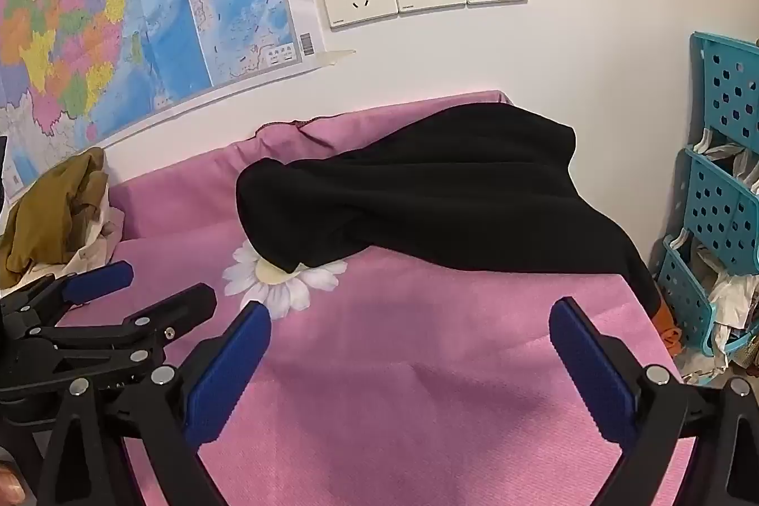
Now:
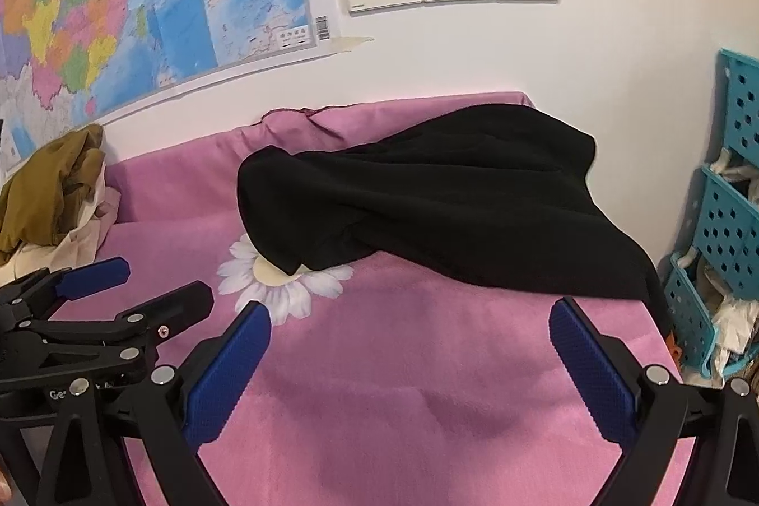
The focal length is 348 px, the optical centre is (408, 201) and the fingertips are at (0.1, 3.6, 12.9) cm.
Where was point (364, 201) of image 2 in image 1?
[355, 201]
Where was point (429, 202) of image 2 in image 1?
[415, 198]
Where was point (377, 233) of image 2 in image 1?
[369, 229]
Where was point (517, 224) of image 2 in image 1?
[499, 212]
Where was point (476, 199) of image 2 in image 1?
[460, 192]
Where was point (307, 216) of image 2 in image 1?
[303, 219]
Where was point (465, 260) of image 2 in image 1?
[453, 249]
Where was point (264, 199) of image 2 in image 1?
[263, 206]
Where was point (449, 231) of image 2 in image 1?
[435, 222]
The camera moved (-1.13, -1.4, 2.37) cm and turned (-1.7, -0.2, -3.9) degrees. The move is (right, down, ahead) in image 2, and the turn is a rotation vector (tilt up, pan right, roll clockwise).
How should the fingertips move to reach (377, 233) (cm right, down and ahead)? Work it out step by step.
Same point in image 1: (369, 229)
Lens distortion: small
Corrected for the turn = (369, 229) rotated by (1.7, 0.2, 3.9) degrees = (369, 216)
Shift in y = 216 - 233 = -17 px
Pixels from centre = 216 - 201 = 15 px
Depth = (focal length * move down - pixels from centre * move ahead) / shift = (348 * (-1.4) - 15 * 2.37) / (-17) = (-487.2 - 35.55) / (-17) = -522.75 / (-17) = 30.8 cm
Right of the camera = (x - centre x) * depth / focal length = (377 - 408) * 30.8 / 348 = -2.7 cm
Down from the camera = (y - centre y) * depth / focal length = (233 - 201) * 30.8 / 348 = 2.8 cm
From the fingertips = (right, down, depth) - fingertips = (-2.7, 2.8, 30.8) - (0.1, 3.6, 12.9) = (-2.8, -0.8, 17.9) cm
Between the fingers? no
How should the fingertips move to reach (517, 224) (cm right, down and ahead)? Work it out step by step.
Same point in image 1: (499, 212)
Lens distortion: too large to triangulate
Depth ≈ 28.0 cm
Right of the camera ≈ 9.1 cm
Down from the camera ≈ 1.9 cm
From the fingertips = (right, down, depth) - fingertips = (9.1, 1.9, 28.0) - (0.1, 3.6, 12.9) = (9.0, -1.7, 15.1) cm
Between the fingers? no
